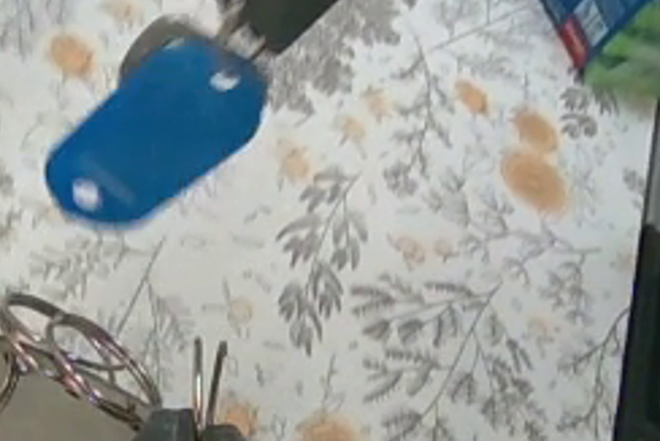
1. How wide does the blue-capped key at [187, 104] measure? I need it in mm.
It measures about 20 millimeters.
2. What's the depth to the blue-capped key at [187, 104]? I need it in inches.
That's 6.9 inches.
